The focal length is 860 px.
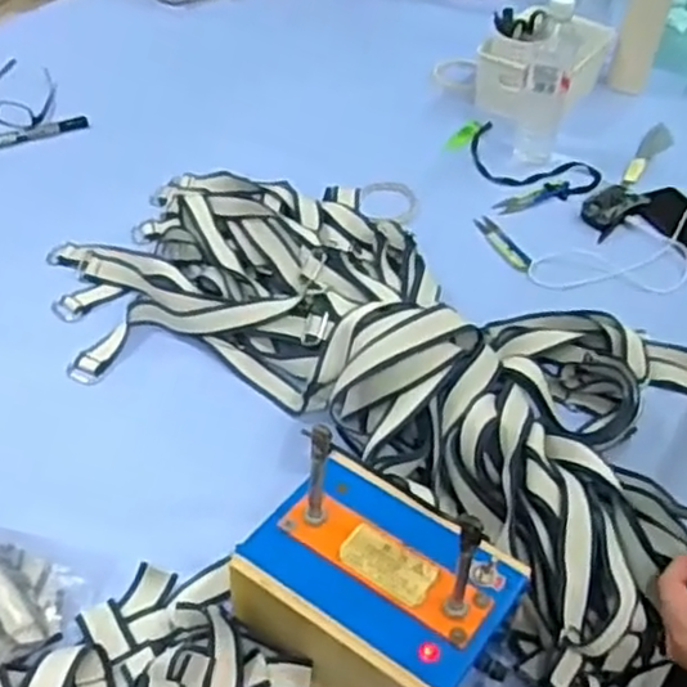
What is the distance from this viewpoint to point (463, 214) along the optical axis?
1141mm

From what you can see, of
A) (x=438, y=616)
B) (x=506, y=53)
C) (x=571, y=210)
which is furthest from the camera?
(x=506, y=53)

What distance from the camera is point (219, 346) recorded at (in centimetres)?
91.0

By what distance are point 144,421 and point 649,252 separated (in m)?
0.66

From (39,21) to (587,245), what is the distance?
0.96 m

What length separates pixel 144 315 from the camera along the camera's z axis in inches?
36.85

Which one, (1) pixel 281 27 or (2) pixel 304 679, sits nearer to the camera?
(2) pixel 304 679

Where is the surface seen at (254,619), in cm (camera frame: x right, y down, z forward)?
(-6.7, 20.8, 64.3)

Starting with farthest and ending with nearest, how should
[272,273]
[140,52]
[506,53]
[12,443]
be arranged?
1. [140,52]
2. [506,53]
3. [272,273]
4. [12,443]

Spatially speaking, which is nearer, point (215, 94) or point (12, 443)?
point (12, 443)

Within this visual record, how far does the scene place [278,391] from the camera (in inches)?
34.21

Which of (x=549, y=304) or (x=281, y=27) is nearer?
(x=549, y=304)

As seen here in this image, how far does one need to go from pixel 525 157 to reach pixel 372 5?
0.57 metres

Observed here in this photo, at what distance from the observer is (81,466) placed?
2.791 feet

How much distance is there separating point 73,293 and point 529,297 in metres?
0.52

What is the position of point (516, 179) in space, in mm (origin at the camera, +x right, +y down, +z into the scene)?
(243, -230, 1210)

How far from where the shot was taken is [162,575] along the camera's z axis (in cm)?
70.6

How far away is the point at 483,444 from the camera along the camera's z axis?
71.5 centimetres

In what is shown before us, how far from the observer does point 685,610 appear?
2.089 feet

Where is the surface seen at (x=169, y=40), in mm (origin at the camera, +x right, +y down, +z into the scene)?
(-304, -528, 1528)

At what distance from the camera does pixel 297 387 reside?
2.855 ft

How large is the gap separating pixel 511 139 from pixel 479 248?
0.29 m

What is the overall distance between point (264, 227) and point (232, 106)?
0.63m
